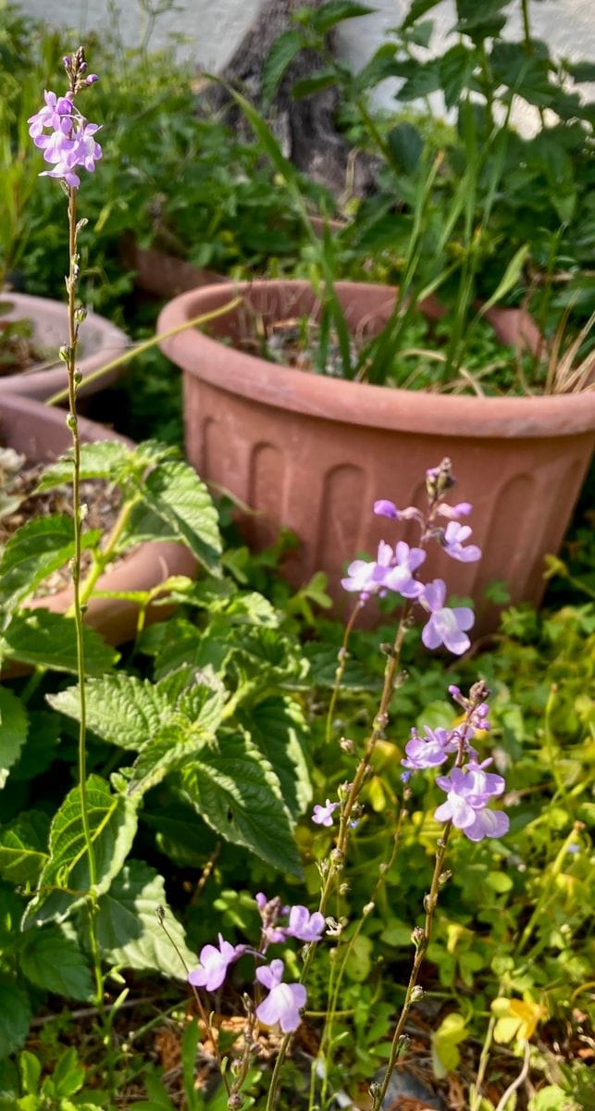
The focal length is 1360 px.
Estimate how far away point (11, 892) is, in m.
0.45
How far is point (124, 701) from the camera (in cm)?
46.8
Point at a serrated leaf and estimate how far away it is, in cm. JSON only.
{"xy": [145, 706], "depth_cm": 46.8}
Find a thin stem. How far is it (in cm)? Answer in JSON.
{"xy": [77, 585], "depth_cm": 34.3}
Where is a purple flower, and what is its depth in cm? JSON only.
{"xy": [66, 137], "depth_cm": 32.1}
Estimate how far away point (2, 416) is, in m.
0.68
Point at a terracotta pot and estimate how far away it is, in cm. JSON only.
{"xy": [165, 271], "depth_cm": 97.9}
